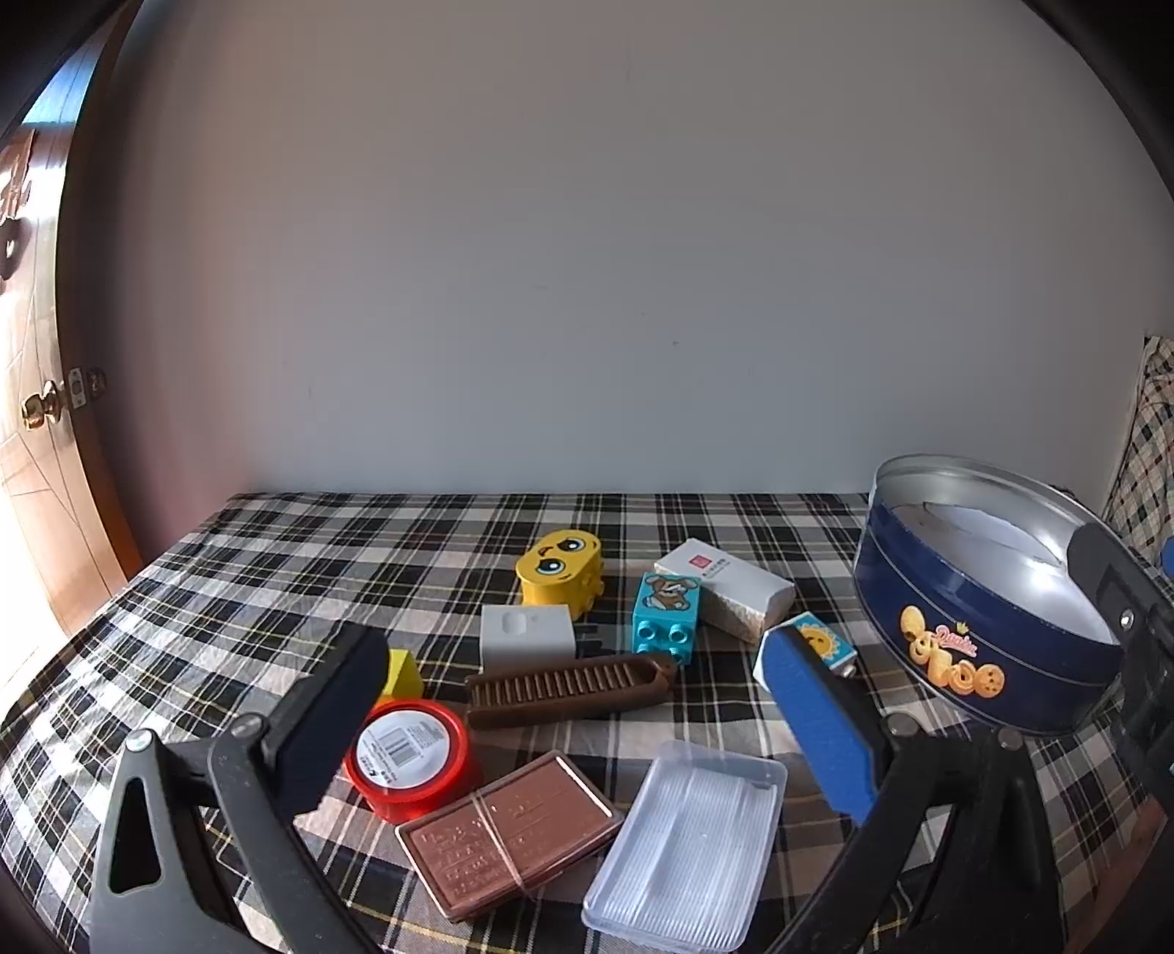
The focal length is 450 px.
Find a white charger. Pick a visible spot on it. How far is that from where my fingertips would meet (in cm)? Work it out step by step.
Where the fingertips would meet: at (573, 618), depth ≈ 13.1 cm
White charger: at (527, 636), depth ≈ 21.9 cm
Forward = object depth - fingertip depth = 21.9 - 13.1 = 8.8 cm
Right of the fingertips ≈ -2.3 cm
Down from the fingertips ≈ 3.3 cm
Straight-line distance = sqrt(forward^2 + right^2 + down^2) = sqrt(8.8^2 + (-2.3)^2 + 3.3^2) = 9.7 cm
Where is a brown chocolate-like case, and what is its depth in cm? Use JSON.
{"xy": [511, 834], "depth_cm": 12.8}
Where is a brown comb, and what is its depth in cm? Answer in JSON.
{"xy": [568, 686], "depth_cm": 19.9}
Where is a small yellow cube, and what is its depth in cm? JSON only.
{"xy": [403, 671], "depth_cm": 19.2}
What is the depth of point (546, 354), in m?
0.379
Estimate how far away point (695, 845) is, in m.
0.119
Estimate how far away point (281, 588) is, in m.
0.291
